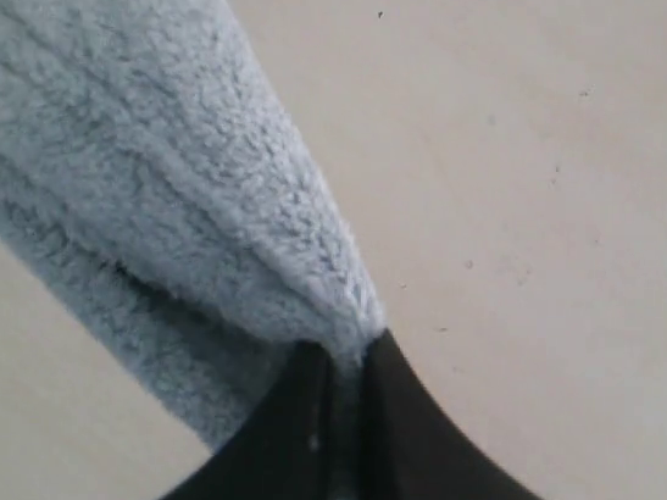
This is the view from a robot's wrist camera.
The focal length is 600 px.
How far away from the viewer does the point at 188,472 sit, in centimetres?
31.1 cm
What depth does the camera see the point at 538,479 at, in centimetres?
29.9 cm
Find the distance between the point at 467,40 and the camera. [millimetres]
284 mm
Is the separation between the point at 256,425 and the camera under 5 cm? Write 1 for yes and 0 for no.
0
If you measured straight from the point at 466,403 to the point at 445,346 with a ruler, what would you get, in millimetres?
29 mm
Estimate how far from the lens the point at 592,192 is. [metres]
0.286 m
